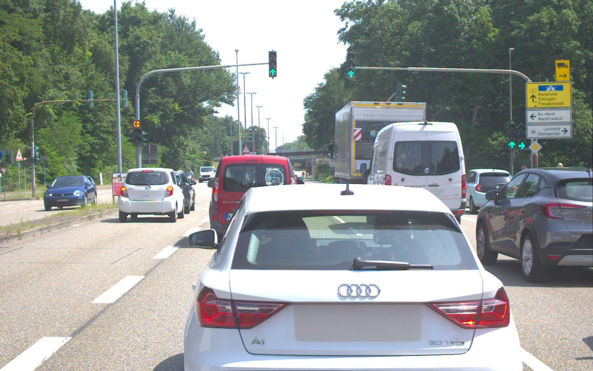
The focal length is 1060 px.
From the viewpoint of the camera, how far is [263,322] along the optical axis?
4892 millimetres

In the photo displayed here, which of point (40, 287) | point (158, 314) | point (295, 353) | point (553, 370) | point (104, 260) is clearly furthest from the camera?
point (104, 260)

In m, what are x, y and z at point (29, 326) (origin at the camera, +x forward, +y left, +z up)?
(10.05, 2.52, -1.36)

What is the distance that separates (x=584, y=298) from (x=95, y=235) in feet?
44.8

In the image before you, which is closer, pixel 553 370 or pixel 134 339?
pixel 553 370

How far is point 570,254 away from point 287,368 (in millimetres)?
9439

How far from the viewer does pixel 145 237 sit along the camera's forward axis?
74.9ft

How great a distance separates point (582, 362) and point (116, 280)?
756 centimetres

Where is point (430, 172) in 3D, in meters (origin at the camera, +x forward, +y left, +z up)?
(24.59, -3.16, 0.21)

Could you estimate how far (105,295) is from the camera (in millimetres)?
12588

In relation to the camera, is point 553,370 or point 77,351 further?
point 77,351

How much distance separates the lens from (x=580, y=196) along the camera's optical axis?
45.6ft

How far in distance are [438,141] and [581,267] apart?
37.5 ft

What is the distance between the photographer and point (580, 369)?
809 cm

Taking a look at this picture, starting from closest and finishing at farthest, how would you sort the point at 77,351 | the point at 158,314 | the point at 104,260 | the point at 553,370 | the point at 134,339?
the point at 553,370 → the point at 77,351 → the point at 134,339 → the point at 158,314 → the point at 104,260

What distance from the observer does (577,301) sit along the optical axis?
12.5 meters

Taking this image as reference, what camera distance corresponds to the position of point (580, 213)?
13.6 meters

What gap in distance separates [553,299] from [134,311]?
4984mm

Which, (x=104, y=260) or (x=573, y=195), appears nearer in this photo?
(x=573, y=195)

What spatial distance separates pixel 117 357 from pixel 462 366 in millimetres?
4250

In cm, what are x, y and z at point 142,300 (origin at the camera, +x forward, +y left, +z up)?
(1211, 174, -135)

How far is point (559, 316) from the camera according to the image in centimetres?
1118

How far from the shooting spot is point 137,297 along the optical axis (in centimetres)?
1238
